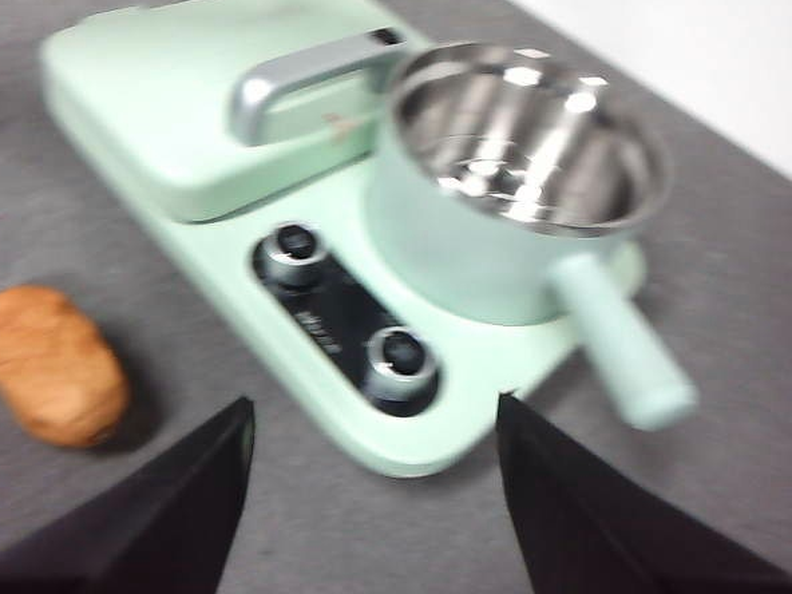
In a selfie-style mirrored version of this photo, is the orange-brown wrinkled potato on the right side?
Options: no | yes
yes
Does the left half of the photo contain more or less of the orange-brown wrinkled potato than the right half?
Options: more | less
more
